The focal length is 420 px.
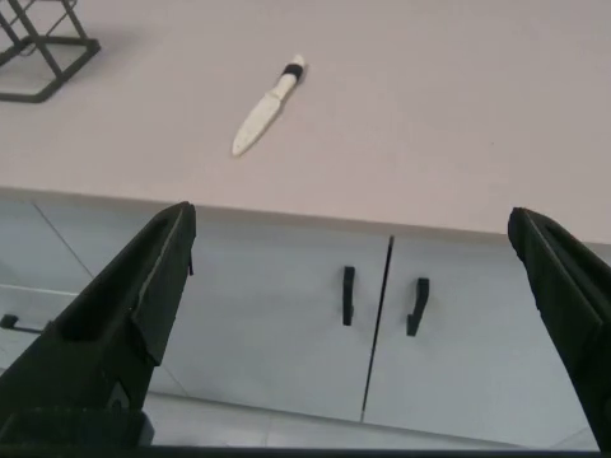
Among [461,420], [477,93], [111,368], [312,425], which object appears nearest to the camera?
[111,368]

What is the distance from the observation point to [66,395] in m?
0.067

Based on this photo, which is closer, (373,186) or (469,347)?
(373,186)

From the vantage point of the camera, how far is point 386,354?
0.623m

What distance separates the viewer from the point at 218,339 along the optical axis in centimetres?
67.0

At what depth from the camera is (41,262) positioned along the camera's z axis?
54.5cm

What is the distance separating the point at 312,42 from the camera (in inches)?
24.12

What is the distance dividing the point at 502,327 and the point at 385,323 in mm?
145

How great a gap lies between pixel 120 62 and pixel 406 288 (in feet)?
1.606

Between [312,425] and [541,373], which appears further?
[312,425]

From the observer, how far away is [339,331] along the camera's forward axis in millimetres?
587

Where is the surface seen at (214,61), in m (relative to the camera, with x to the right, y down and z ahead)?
(-0.126, -0.231, 0.583)

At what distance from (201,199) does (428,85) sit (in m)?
0.320

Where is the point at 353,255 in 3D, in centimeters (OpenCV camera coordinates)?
(5.0, 2.7, 44.0)

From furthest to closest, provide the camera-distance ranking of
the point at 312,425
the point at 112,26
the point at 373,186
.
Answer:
the point at 312,425, the point at 112,26, the point at 373,186

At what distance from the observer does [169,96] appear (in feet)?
1.728

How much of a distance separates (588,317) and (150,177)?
41.4 centimetres

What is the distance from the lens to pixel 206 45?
0.616m

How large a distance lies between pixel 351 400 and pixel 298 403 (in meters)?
0.138

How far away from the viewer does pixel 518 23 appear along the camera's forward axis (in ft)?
2.069

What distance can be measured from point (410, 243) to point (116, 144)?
33.4 cm

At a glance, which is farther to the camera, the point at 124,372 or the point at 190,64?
the point at 190,64

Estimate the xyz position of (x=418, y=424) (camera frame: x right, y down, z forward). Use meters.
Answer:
(0.232, 0.404, 0.857)
